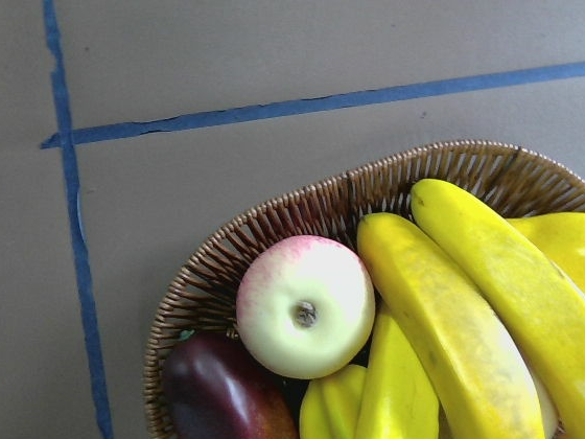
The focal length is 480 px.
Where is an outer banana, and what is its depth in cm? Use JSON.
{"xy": [470, 357], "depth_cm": 22.8}
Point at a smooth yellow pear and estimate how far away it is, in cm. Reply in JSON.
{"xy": [584, 243], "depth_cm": 26.3}
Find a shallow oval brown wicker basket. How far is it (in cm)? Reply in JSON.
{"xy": [518, 182], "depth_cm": 30.7}
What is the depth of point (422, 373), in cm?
24.4
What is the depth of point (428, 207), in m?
0.275
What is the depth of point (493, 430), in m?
0.219
